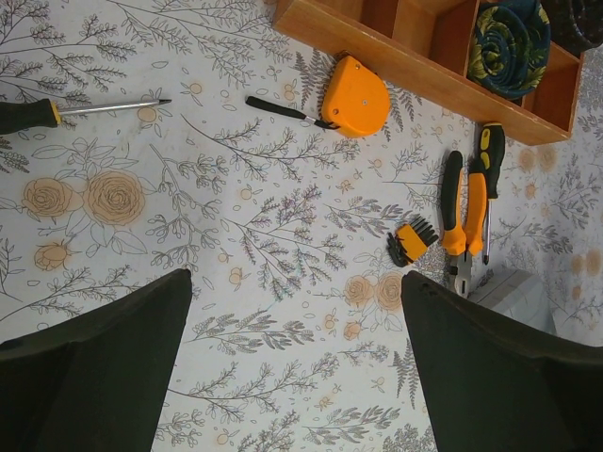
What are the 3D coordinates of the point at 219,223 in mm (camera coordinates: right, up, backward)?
(-67, 6, -291)

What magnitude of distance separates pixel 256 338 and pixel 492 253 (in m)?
0.293

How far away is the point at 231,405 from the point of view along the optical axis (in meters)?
0.300

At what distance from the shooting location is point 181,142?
27.6 centimetres

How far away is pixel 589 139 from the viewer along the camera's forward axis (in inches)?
19.76

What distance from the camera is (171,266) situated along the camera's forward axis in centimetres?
27.7

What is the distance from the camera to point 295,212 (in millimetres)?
318

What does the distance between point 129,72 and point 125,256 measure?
0.432 ft

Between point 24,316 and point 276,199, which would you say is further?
point 276,199

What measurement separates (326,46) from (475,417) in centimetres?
30.6

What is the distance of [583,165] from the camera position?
0.498 metres

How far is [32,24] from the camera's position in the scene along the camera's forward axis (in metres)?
0.235

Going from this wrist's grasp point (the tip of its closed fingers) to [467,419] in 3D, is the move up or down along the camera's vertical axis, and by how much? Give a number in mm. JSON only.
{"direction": "down", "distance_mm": 29}

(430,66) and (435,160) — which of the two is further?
(435,160)

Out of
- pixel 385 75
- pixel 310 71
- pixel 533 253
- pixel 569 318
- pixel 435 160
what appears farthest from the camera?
pixel 569 318

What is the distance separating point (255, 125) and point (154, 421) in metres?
0.237

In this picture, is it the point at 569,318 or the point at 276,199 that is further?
the point at 569,318

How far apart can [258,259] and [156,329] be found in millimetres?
192

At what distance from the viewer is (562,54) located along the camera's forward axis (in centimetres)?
39.7

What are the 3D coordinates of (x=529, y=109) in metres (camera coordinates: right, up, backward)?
(0.276, 0.148, -0.441)

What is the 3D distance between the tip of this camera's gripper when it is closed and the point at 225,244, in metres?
0.156

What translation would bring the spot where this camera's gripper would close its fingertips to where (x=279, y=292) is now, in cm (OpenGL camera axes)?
(-1.7, -3.4, -16.5)

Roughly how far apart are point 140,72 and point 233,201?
0.114 metres

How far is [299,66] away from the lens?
0.315 meters

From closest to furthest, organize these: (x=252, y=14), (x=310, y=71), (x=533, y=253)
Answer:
(x=252, y=14), (x=310, y=71), (x=533, y=253)

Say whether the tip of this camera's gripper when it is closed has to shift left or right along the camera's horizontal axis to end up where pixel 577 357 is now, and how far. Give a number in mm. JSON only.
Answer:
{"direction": "right", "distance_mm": 51}

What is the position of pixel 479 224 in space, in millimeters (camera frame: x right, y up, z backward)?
(189, 7, -393)
